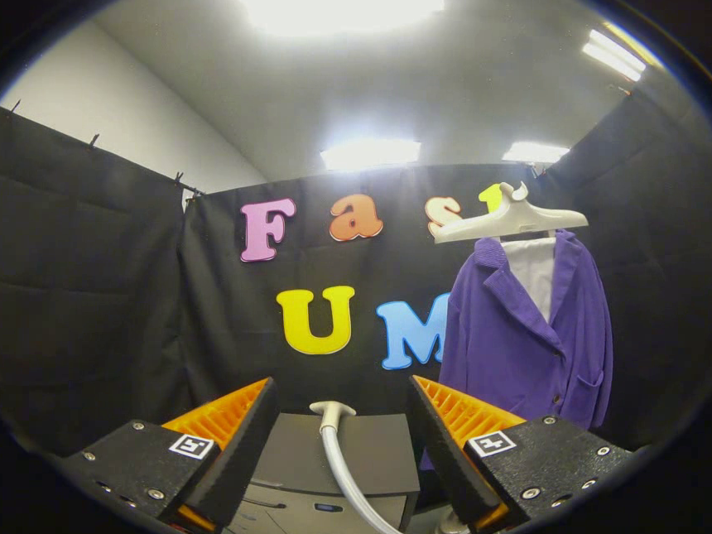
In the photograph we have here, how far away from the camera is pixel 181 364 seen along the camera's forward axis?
0.90 metres

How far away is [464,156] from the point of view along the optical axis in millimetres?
3086

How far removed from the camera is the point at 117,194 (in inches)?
27.39

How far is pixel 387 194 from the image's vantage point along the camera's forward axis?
120.6 centimetres

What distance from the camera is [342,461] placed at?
31.7cm

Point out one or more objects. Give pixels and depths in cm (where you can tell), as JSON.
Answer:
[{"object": "white hose", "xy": [347, 479]}, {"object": "purple jacket", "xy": [524, 333], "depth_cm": 43.4}, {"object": "pale hanger", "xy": [511, 222]}]

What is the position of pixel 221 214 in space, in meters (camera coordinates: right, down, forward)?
(-0.605, -0.276, 1.099)

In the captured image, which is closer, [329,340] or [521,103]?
[329,340]

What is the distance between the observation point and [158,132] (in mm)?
1049

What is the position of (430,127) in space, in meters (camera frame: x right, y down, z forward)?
(0.801, -1.662, 2.403)

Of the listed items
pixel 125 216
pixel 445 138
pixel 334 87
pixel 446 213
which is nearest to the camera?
pixel 125 216

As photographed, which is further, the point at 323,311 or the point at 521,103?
the point at 521,103

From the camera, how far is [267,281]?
41.74 inches

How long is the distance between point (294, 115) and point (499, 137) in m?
2.33

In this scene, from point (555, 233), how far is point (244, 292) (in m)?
1.07

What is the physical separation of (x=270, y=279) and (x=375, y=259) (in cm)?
44.1

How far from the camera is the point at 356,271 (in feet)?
3.62

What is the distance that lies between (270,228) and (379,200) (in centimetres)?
50.6
